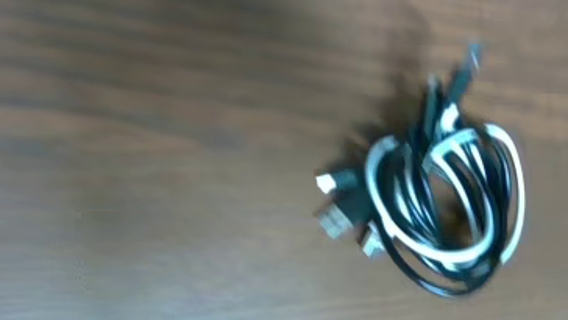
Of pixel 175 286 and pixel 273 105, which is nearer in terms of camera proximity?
pixel 175 286

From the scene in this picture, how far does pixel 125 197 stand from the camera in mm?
233

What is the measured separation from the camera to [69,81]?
9.22 inches

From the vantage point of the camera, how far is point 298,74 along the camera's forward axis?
0.262 meters

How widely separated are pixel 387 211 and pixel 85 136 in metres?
0.139

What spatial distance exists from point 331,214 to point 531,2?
193 mm

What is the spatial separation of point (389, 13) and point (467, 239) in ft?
0.441

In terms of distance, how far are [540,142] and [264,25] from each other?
181mm

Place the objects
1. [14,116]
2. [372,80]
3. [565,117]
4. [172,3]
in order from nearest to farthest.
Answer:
[14,116] < [172,3] < [372,80] < [565,117]

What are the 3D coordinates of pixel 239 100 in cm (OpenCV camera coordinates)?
(-2.1, -2.9, 25.2)

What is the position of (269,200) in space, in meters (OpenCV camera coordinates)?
(-0.007, 0.020, 0.249)

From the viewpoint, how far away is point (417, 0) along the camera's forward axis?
28.6 cm

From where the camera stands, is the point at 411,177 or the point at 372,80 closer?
the point at 411,177

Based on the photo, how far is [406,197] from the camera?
0.768 ft

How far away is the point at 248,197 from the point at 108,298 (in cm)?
7.5

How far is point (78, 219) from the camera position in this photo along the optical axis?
0.227 meters

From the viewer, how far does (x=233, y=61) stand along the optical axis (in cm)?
25.4

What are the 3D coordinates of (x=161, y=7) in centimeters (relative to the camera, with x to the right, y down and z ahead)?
(-5.7, -7.2, 24.9)

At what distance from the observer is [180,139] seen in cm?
24.2

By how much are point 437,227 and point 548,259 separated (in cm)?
10.0

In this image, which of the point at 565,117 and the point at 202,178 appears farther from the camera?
the point at 565,117

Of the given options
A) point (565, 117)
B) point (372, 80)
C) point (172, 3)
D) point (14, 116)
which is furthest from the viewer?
point (565, 117)

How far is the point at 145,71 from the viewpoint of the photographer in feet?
0.797
